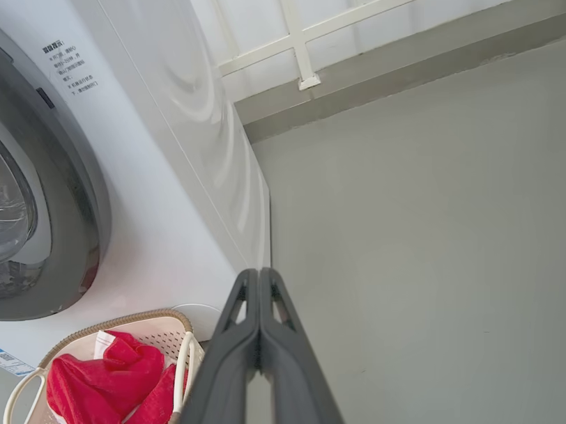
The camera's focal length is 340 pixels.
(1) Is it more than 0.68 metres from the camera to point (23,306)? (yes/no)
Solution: no
